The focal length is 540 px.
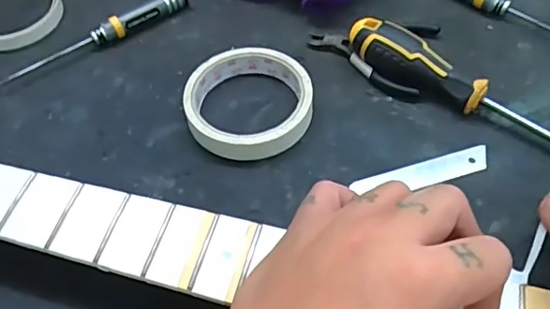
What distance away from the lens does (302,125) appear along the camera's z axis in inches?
15.25

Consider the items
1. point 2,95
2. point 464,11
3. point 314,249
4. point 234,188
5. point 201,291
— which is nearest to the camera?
point 314,249

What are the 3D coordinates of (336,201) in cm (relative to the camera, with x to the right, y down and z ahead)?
(3.3, 2.5, 28.8)

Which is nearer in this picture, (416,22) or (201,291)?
(201,291)

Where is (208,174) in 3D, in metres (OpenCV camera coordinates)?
(-0.046, 0.014, 0.369)

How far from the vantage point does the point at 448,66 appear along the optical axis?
1.259 feet

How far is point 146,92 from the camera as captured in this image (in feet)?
1.353

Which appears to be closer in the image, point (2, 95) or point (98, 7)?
point (2, 95)

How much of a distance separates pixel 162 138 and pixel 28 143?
99mm

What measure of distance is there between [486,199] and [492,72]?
11.6 centimetres

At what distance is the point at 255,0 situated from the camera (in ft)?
1.547

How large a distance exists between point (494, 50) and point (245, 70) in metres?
0.197

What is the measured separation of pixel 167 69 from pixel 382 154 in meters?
0.183

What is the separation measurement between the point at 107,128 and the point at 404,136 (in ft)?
0.705

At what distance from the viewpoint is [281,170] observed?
0.365 m

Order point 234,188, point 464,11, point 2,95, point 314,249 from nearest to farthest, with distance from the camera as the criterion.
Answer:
point 314,249
point 234,188
point 2,95
point 464,11

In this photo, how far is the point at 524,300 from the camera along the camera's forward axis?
0.280 metres

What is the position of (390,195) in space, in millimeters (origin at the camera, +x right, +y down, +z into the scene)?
(58, 21, 273)

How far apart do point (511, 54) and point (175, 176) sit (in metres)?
0.275

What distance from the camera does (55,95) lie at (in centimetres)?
40.8

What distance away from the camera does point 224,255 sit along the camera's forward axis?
11.61 inches

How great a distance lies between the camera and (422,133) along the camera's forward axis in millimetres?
380
